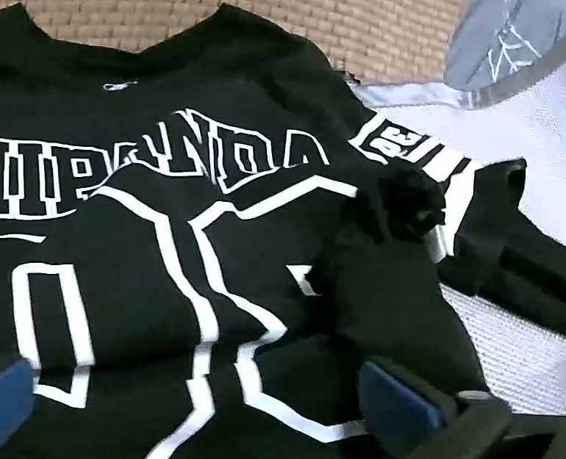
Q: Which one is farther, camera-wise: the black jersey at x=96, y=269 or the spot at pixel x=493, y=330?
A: Seen from the camera, of the black jersey at x=96, y=269 and the spot at pixel x=493, y=330 the further one is the spot at pixel x=493, y=330.
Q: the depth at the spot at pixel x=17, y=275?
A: The scene depth at the spot at pixel x=17, y=275 is 23.4 centimetres.
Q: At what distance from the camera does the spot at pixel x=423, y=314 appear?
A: The spot at pixel x=423, y=314 appears at a camera distance of 23.2 centimetres.
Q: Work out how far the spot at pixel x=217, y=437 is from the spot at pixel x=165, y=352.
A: The actual distance between the spot at pixel x=217, y=437 and the spot at pixel x=165, y=352 is close to 4.4 centimetres.
